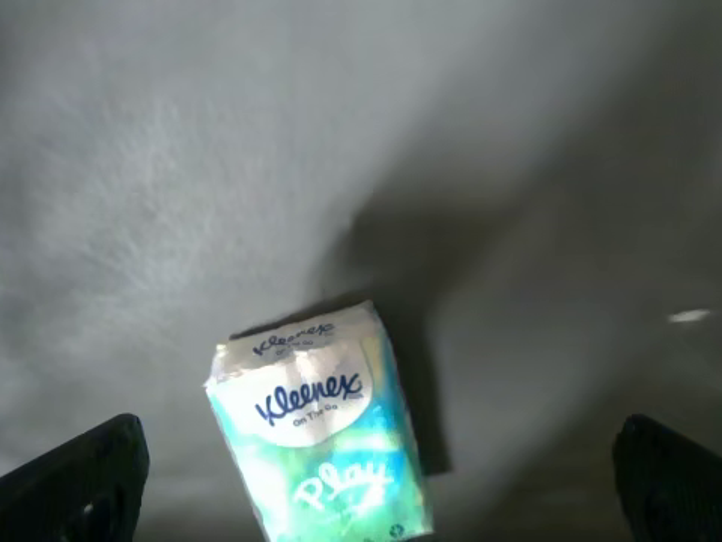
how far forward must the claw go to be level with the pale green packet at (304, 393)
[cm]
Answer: 3.2 centimeters
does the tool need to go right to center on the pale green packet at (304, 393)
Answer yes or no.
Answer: No
